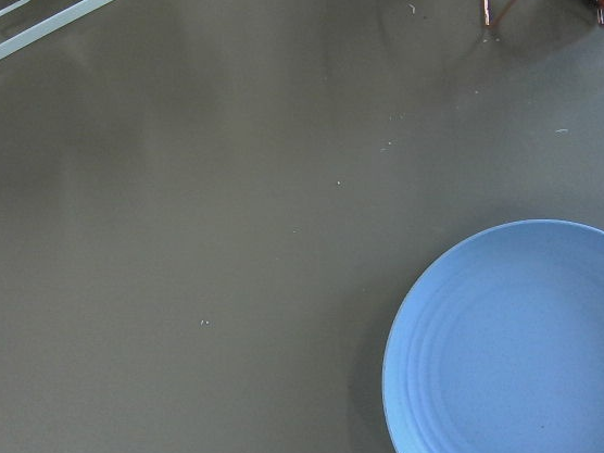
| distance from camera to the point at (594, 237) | 35.1 centimetres |
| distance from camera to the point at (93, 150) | 38.4 centimetres |
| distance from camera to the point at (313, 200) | 37.8 centimetres |
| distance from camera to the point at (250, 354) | 37.4 centimetres |
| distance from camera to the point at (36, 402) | 37.6 centimetres |
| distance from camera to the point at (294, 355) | 37.3 centimetres |
